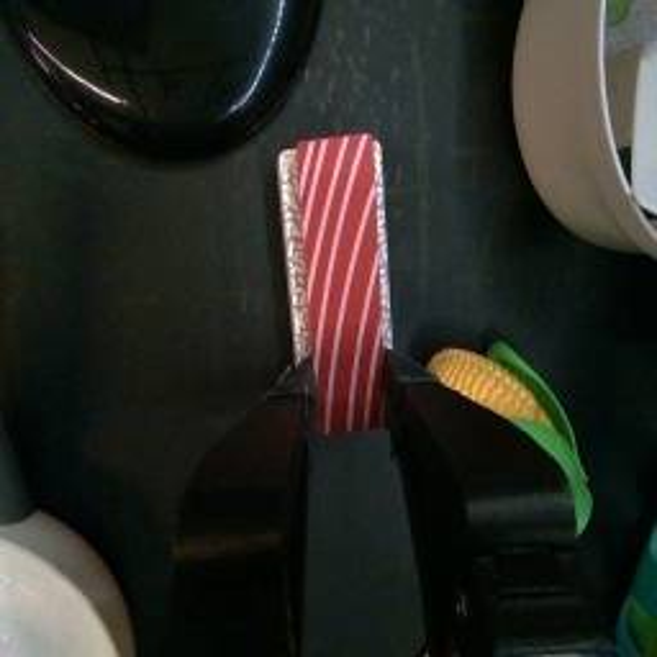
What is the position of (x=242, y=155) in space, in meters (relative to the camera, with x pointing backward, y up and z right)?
(-0.145, 0.046, -0.032)

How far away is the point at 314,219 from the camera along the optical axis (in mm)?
133

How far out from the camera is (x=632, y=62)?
133mm

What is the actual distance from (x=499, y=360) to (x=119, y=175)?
5.88 inches

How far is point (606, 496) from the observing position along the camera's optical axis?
0.620 ft

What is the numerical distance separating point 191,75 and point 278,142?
0.107 feet

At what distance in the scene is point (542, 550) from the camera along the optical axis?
0.235ft

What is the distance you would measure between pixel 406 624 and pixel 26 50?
222 millimetres

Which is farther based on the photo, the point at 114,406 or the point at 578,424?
the point at 578,424

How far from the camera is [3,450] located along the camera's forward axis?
5.13 inches

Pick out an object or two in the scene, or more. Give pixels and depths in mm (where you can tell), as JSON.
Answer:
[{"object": "pale rice block", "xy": [291, 257]}, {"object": "salmon", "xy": [340, 245], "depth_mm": 133}]

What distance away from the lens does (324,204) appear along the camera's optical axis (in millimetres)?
132

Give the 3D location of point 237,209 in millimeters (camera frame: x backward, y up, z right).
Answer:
(-147, 32, -34)

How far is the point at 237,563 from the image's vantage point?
0.232 feet

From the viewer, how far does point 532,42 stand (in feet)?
0.433

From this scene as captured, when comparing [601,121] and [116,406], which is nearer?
[601,121]

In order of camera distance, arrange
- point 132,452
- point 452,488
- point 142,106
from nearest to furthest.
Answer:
point 452,488
point 142,106
point 132,452

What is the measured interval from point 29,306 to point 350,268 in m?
0.113
